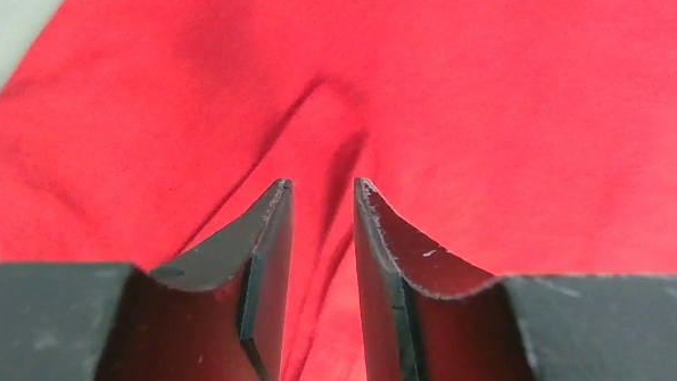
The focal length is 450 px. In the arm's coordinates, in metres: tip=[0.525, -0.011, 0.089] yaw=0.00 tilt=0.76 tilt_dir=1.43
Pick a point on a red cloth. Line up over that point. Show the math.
Red cloth: pixel (447, 32)
Going straight down, the gripper lands at: (305, 158)
Gap right in the image ≈ 0.065 m
Gap up in the image ≈ 0.058 m
Image right, in the arm's axes = (cos(yaw), sin(yaw)) = (cos(0.00), sin(0.00)) = (1.000, 0.000)
Image up, in the arm's axes = (-sin(yaw), cos(yaw)) = (0.000, 1.000)
Move = gap right × image right + gap up × image up = 0.065 × (1.000, 0.000) + 0.058 × (0.000, 1.000) = (0.065, 0.058) m
Goal = tip + move = (0.525, -0.011) + (0.065, 0.058) = (0.590, 0.047) m
Length of the move = √(0.065² + 0.058²) = 0.087 m
Lined up to begin with (within 0.02 m)? 0.087 ≥ 0.02, so no
